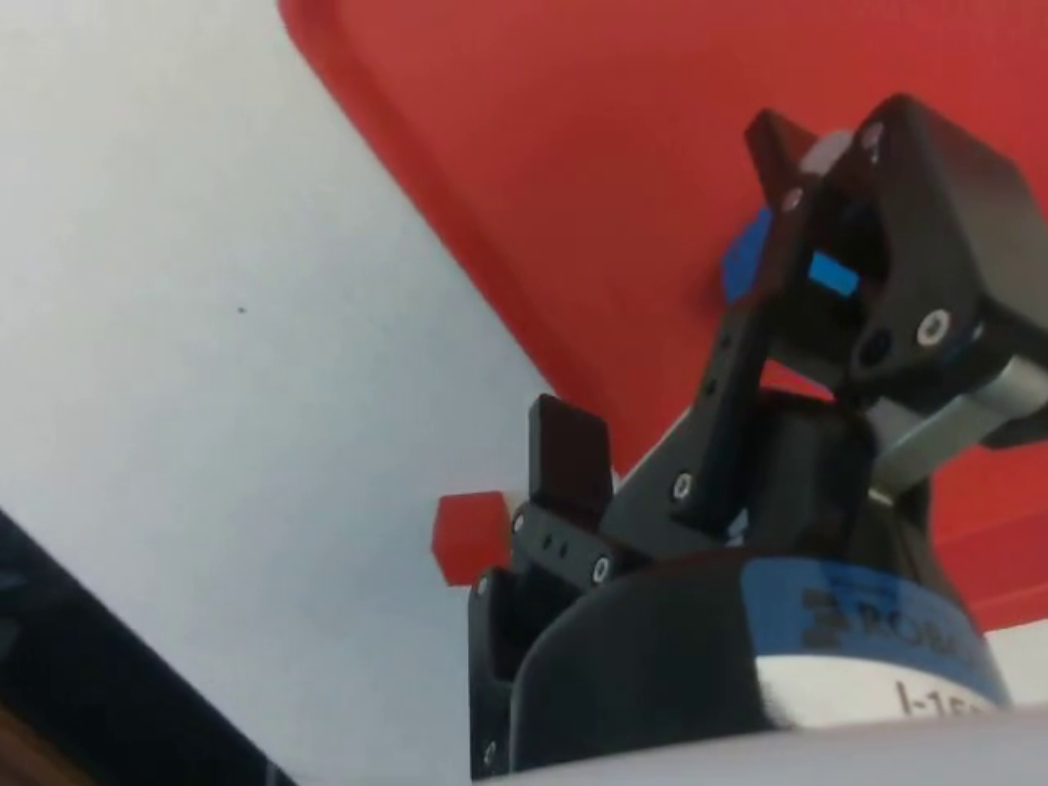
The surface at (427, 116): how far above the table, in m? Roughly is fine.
Its height is 0.00 metres.

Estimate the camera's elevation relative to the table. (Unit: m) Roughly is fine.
The camera is at 0.31 metres.

